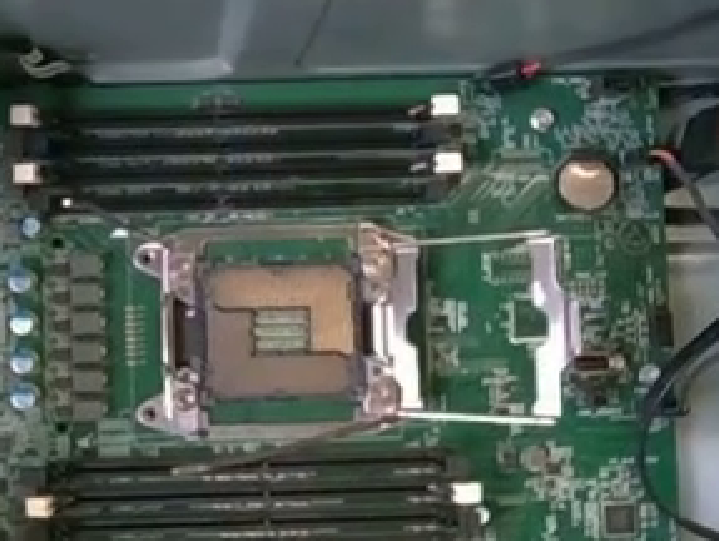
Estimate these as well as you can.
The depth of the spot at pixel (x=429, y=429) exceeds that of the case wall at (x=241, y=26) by 0.069 metres.
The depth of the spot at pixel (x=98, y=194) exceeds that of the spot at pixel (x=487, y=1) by 0.059 metres.
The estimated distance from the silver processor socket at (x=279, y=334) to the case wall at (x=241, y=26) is 0.115 metres.
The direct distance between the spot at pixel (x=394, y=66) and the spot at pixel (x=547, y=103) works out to 0.061 metres.
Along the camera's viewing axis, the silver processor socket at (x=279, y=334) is 0.358 metres out.
